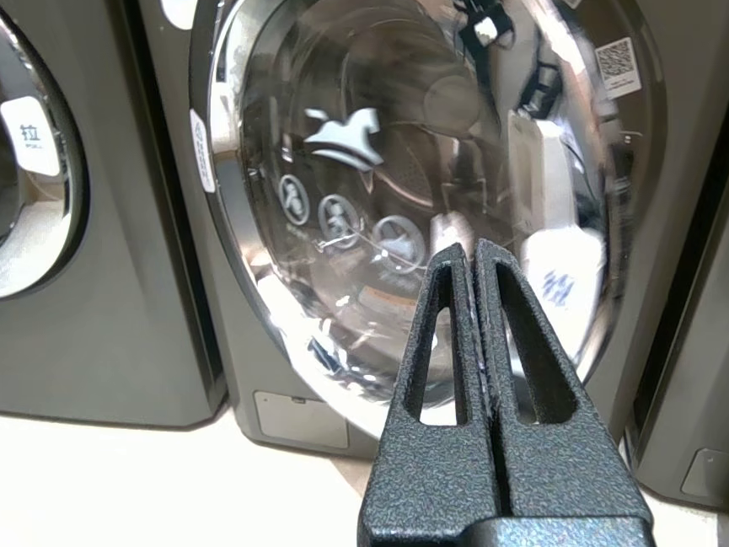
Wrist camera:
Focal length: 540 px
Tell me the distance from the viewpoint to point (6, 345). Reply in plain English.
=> From the lens, point (6, 345) is about 40.8 inches away.
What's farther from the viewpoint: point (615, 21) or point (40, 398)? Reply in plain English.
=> Of point (615, 21) and point (40, 398), the camera is farther from point (40, 398).
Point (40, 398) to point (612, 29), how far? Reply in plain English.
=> From point (40, 398) to point (612, 29) it is 44.9 inches.
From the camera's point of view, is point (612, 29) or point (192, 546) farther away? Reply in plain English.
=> Of the two, point (192, 546) and point (612, 29), the farther is point (192, 546).
